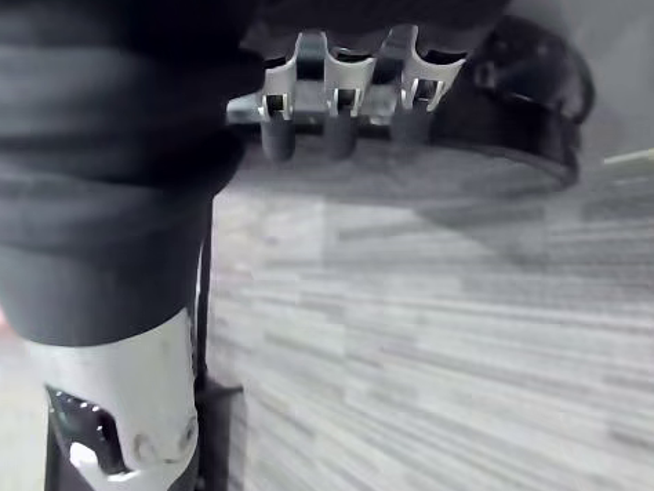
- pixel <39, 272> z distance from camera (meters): 0.065
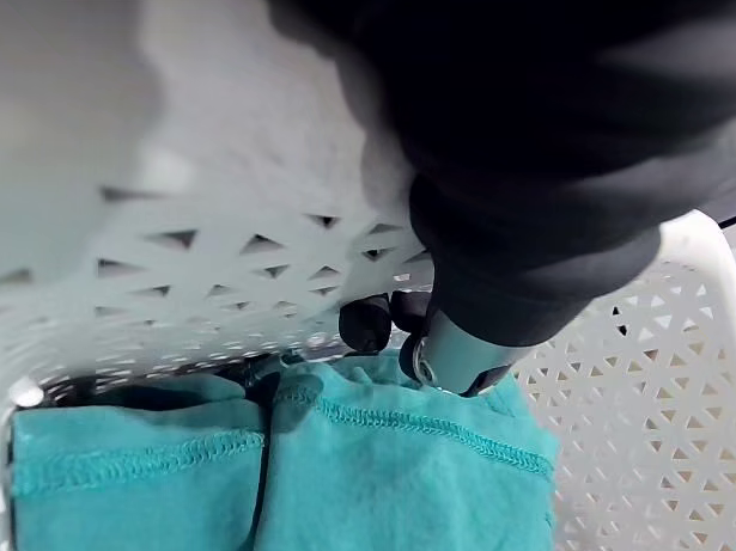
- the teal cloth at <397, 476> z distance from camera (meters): 0.139
